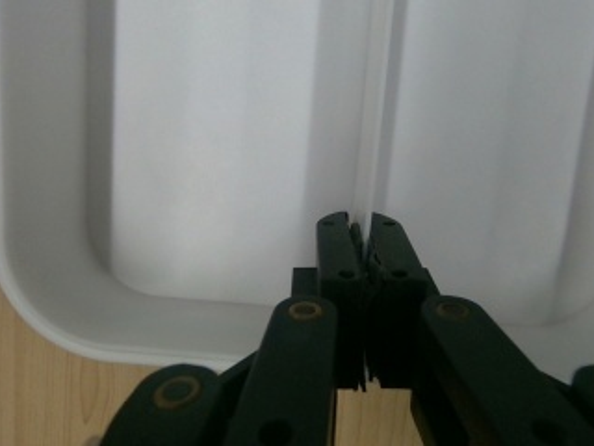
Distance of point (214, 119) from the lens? 18.4 centimeters, roughly.
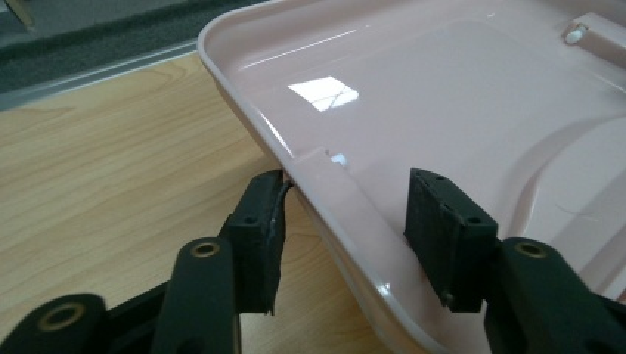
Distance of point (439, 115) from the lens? 16.4 centimeters, roughly.
